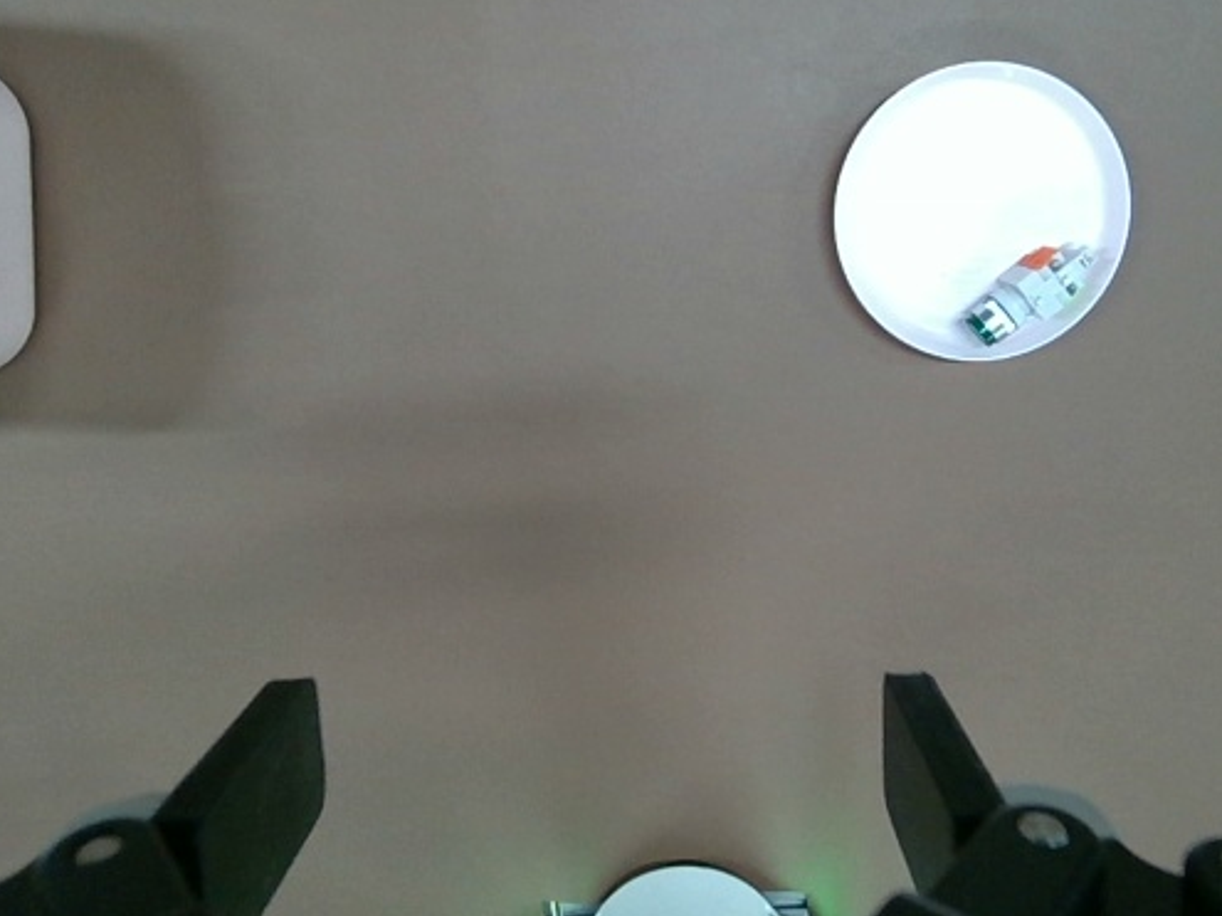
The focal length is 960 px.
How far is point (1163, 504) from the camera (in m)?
0.636
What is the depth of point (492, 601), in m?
0.648
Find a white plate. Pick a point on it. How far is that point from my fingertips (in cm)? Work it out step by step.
Where the fingertips would meet: pixel (601, 695), depth ≈ 16.4 cm
White plate: pixel (986, 164), depth ≈ 59.8 cm
Forward = object depth - fingertip depth = 59.8 - 16.4 = 43.4 cm
Right of the fingertips ≈ 21.2 cm
Down from the fingertips ≈ -17.5 cm
Total distance = √(forward² + right² + down²) = √(43.4² + 21.2² + (-17.5)²) = 51.4 cm
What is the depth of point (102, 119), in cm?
60.0
